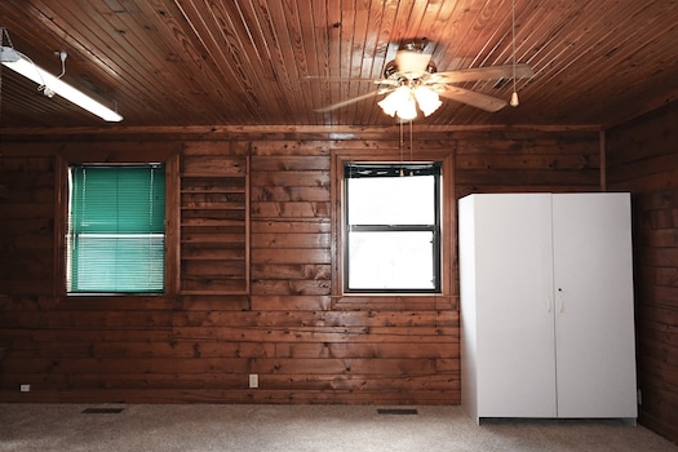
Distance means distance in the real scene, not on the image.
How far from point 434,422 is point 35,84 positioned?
3.90 m

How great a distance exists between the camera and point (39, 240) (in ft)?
15.2

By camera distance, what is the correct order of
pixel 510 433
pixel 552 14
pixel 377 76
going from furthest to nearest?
pixel 510 433, pixel 377 76, pixel 552 14

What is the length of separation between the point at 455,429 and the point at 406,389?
0.68 meters

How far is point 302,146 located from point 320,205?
1.89ft

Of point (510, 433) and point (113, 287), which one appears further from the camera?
point (113, 287)

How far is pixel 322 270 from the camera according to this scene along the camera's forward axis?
4640 millimetres

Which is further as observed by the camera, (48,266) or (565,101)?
(48,266)

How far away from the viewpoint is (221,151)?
4.68m

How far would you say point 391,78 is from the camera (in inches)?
107

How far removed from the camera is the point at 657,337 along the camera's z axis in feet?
13.0

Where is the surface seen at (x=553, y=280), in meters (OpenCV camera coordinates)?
(1.70, 0.44, 4.06)

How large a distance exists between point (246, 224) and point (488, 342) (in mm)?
2326

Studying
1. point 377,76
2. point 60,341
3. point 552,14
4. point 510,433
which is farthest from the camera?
point 60,341

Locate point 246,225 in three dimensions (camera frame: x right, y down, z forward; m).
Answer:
(-0.85, -0.01, 4.62)

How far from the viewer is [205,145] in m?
4.68

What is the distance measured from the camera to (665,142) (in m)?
3.83

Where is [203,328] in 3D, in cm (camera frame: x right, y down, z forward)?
(-124, 94, 460)

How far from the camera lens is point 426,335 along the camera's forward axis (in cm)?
460

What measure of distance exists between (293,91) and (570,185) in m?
2.72

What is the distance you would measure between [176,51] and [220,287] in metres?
2.36

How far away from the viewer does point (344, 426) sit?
158 inches

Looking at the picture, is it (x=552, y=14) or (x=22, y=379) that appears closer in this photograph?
(x=552, y=14)
